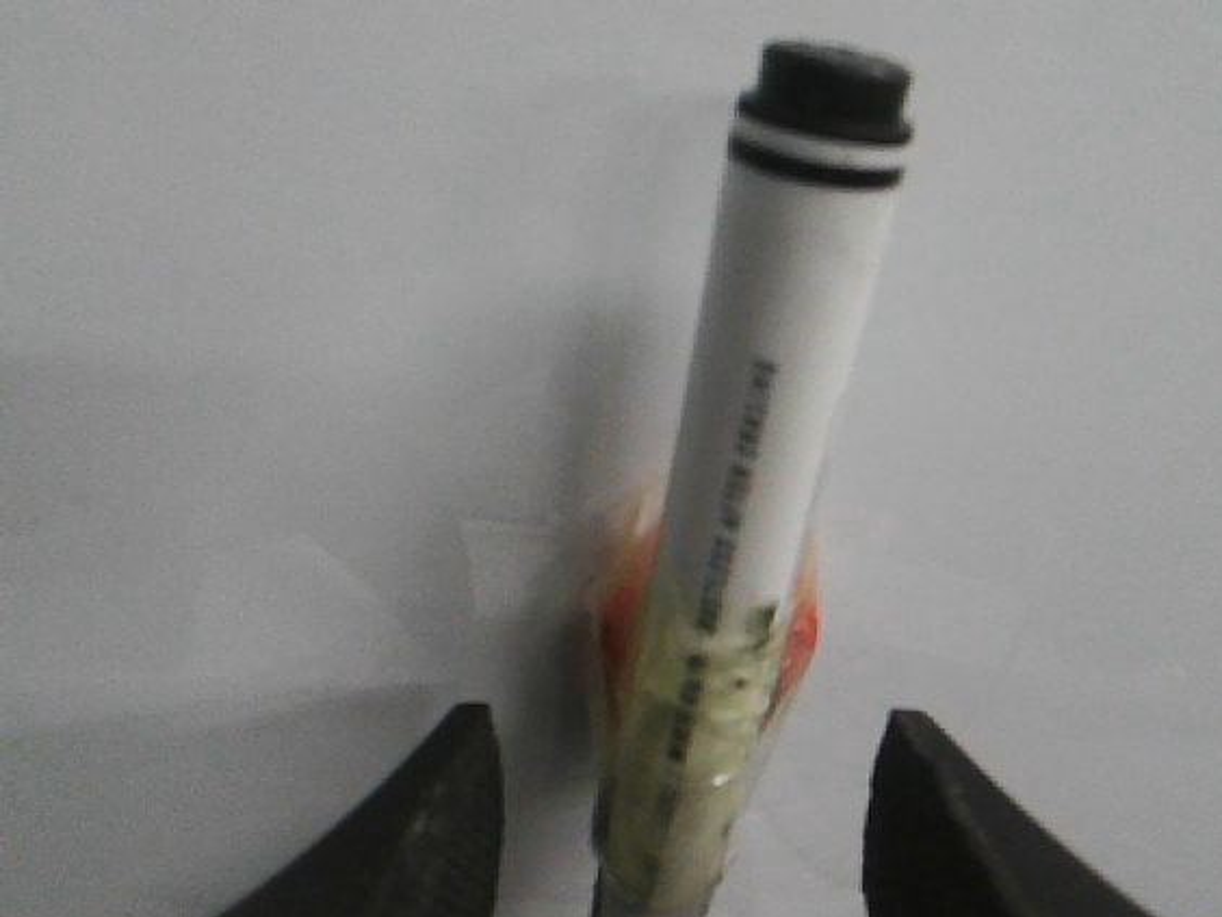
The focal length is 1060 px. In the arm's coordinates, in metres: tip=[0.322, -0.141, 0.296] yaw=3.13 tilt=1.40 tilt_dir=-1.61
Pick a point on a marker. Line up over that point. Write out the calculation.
Marker: pixel (820, 131)
Spot straight below the gripper: (685, 799)
Error right in the picture ≈ -0.003 m
Error up in the picture ≈ 0.011 m
Picture right, in the arm's axes = (cos(yaw), sin(yaw)) = (cos(3.13), sin(3.13)) = (-1.000, 0.012)
Picture up, in the arm's axes = (-sin(yaw), cos(yaw)) = (-0.012, -1.000)
Move = error right × picture right + error up × picture up = -0.003 × (-1.000, 0.012) + 0.011 × (-0.012, -1.000) = (0.003, -0.011) m
Goal = tip + move = (0.322, -0.141) + (0.003, -0.011) = (0.325, -0.152) m
Length of the move = √(0.003² + (-0.011)²) = 0.011 m
Already lined up (within 0.02 m)? 0.011 < 0.02, so yes
